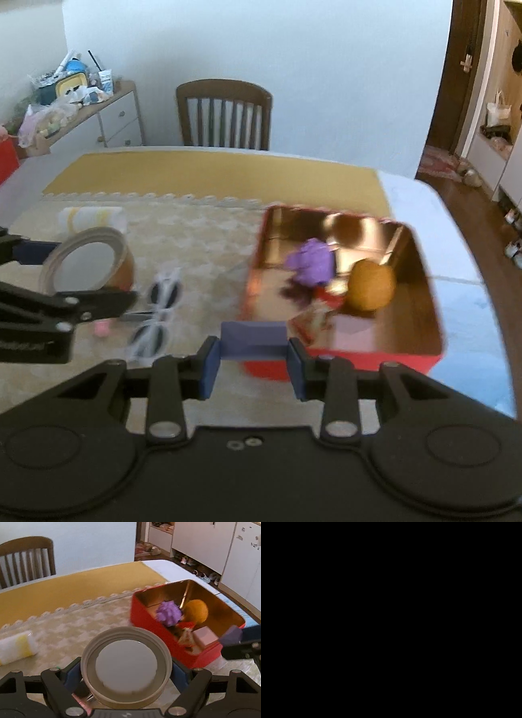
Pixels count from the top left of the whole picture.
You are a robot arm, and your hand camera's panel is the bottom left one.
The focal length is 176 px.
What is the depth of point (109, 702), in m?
0.111
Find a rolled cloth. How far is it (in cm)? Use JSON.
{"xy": [10, 649], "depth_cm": 25.1}
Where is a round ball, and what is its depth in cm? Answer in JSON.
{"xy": [195, 610], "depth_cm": 33.8}
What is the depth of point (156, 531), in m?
2.742
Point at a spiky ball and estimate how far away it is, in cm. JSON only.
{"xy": [168, 612], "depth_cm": 32.8}
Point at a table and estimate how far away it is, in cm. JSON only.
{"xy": [11, 600], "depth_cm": 41.5}
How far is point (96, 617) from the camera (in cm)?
38.0
